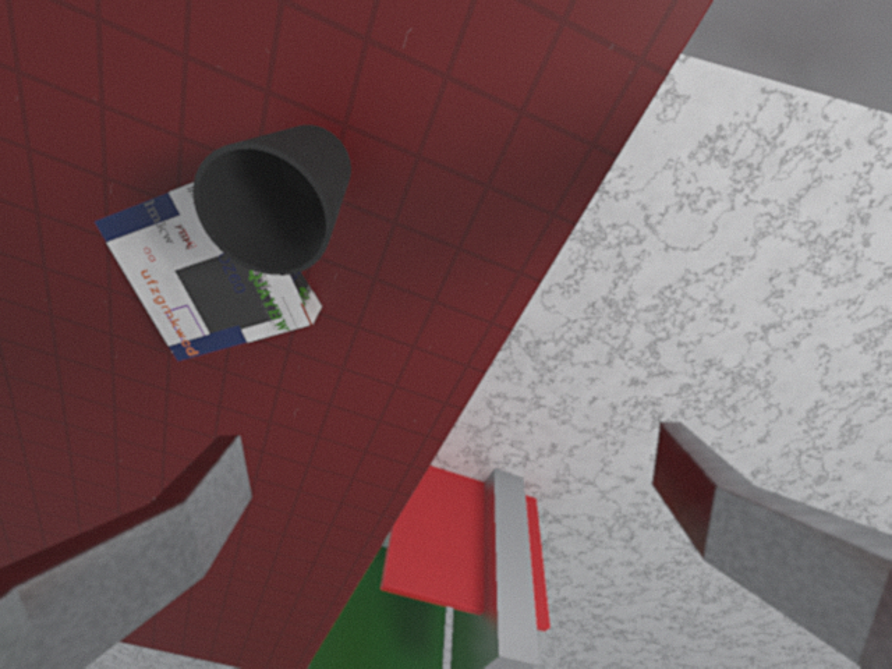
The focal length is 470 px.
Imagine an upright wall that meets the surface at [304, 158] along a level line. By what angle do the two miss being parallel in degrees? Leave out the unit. 6
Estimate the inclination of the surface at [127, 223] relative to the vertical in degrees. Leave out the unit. 78
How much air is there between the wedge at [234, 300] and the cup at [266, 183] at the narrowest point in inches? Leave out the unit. 1.1
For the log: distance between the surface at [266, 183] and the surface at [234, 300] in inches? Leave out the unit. 4.5
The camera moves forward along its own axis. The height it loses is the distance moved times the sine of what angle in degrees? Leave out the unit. 54
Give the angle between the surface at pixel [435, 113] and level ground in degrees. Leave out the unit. 0
